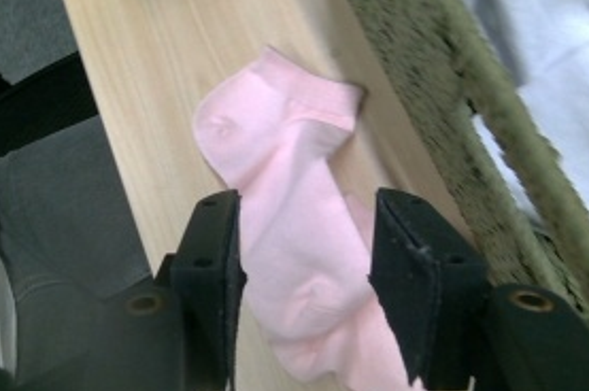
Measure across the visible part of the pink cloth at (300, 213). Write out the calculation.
Real size ≈ 18.8 cm
Endpoints: (264, 52), (338, 382)
Apparent size = √((338 - 264)² + (382 - 52)²) = 338 px
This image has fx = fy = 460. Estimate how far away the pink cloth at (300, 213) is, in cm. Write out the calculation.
Distance from the camera = focal length × real size / apparent size = 460 × 18.8 / 338 = 25.6 cm
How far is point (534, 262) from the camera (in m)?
0.16
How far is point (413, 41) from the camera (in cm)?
17.6
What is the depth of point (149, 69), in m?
0.29
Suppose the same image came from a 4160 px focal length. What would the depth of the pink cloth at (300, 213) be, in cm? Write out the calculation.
Distance from the camera = focal length × real size / apparent size = 4160 × 18.8 / 338 = 231.4 cm
